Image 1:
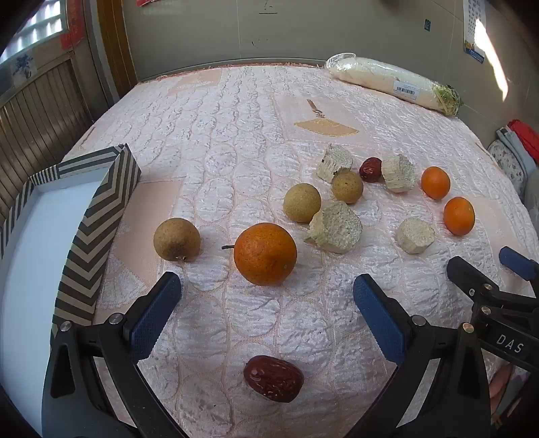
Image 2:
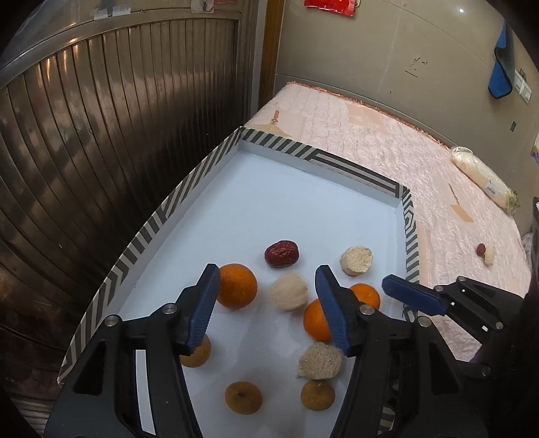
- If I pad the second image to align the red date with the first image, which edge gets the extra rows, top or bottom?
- top
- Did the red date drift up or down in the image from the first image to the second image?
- up
